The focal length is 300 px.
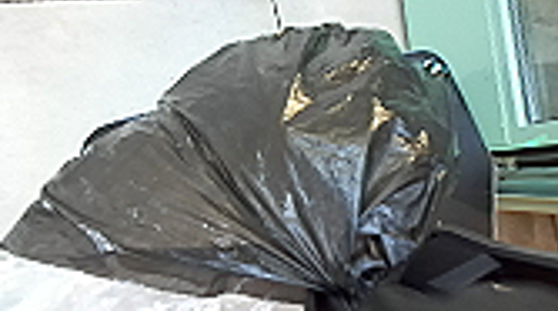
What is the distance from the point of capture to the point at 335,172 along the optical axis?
0.420 ft

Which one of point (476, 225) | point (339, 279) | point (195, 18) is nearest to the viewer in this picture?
point (339, 279)

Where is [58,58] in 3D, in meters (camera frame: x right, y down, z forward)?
(-0.495, -0.218, 0.681)

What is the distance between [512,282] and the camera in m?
0.145

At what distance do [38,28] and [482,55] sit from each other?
3.385ft

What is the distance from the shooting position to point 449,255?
0.593ft

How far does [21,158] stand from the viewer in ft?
2.104

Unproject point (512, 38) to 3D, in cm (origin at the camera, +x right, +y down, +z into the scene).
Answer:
(54.6, -27.4, 70.2)

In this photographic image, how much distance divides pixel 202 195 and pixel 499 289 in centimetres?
13.7

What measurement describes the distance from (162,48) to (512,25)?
83.8cm

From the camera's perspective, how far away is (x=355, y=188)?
0.415 feet

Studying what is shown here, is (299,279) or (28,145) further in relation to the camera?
(28,145)

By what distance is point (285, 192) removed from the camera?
127mm

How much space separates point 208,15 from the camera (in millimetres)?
792

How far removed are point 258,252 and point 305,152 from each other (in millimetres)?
46

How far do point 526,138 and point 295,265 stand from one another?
2.670 feet

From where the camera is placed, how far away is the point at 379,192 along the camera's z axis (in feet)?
0.426

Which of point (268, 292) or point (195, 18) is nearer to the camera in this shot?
point (268, 292)

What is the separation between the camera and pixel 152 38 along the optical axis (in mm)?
746

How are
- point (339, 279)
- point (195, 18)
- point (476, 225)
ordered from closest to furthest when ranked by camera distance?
point (339, 279), point (476, 225), point (195, 18)

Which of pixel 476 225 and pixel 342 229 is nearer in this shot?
pixel 342 229

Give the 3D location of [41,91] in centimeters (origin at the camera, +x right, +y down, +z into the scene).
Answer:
(-52.0, -14.0, 66.6)

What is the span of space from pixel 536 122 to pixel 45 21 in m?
1.133
